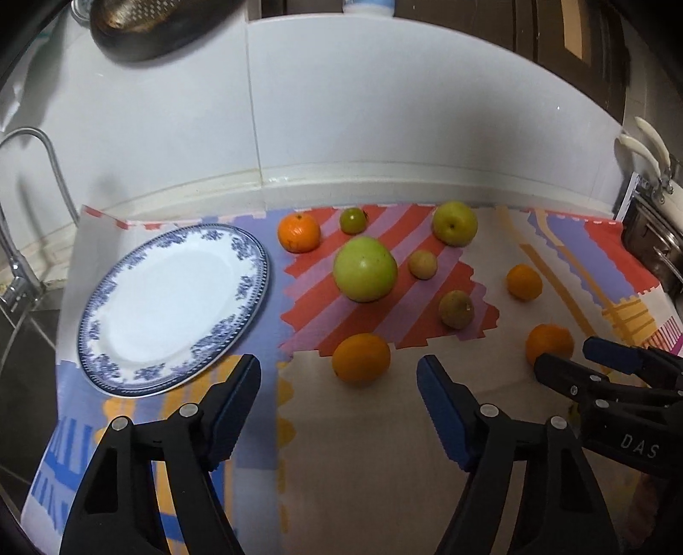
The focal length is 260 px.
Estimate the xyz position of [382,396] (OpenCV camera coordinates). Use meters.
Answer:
(0.028, 0.067, 0.154)

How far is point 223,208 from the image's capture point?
0.959 ft

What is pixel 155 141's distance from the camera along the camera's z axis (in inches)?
8.83

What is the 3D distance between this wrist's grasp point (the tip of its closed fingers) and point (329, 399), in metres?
0.041

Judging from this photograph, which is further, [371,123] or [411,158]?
[411,158]

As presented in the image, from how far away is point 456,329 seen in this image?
0.189 metres

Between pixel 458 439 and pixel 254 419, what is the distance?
121 millimetres

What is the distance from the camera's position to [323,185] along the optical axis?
289 mm

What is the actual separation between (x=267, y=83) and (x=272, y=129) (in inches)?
2.27

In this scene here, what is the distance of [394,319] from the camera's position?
0.198 metres

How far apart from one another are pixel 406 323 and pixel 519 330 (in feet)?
0.342

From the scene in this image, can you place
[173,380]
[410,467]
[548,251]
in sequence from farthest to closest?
1. [548,251]
2. [173,380]
3. [410,467]

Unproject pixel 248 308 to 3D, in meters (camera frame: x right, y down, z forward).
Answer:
(-0.068, 0.014, 0.191)

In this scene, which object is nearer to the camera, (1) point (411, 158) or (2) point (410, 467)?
(2) point (410, 467)

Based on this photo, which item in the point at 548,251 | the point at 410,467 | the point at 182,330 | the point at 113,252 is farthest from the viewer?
the point at 548,251

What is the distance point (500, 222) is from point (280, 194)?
29.1 centimetres

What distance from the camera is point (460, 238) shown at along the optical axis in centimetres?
24.7

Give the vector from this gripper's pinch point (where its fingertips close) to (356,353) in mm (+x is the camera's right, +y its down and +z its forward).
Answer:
(11, 2, 19)

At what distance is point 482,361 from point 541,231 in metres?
0.281

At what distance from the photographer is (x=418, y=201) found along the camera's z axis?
31.0cm

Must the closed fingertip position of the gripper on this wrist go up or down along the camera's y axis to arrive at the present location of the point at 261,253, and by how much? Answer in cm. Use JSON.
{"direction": "up", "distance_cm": 6.9}

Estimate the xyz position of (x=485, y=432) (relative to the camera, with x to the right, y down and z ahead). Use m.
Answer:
(0.045, 0.044, 0.063)

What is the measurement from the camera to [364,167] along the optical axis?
0.291 metres

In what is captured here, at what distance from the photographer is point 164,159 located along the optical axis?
0.803 ft

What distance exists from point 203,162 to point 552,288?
430 mm

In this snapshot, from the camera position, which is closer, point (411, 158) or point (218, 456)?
point (218, 456)

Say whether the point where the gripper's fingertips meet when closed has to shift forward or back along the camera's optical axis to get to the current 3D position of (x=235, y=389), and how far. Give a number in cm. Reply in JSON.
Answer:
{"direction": "back", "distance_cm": 4.5}
